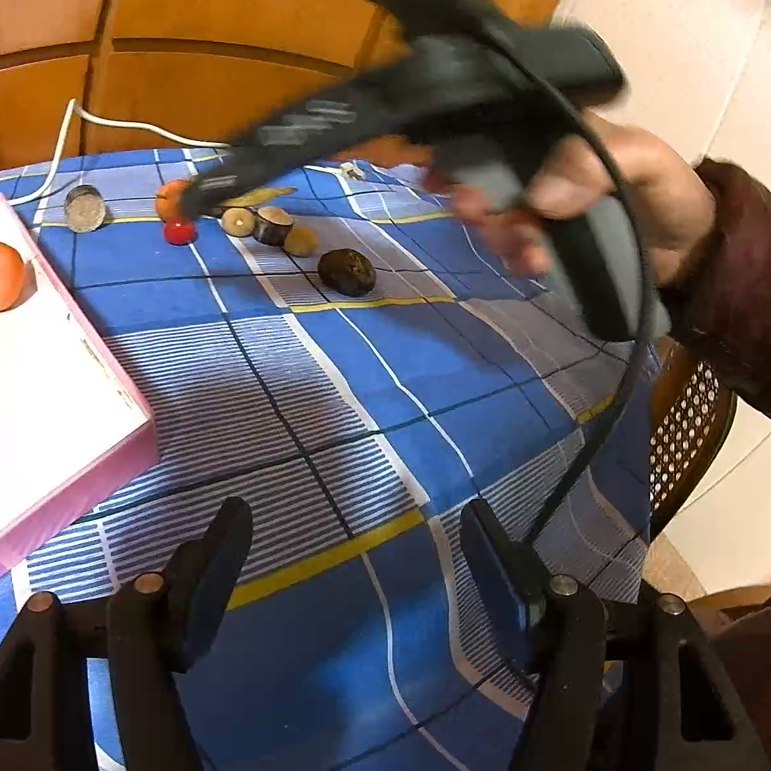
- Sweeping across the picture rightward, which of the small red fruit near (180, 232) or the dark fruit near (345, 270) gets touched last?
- The dark fruit.
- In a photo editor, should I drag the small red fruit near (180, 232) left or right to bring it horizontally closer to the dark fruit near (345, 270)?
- Right.
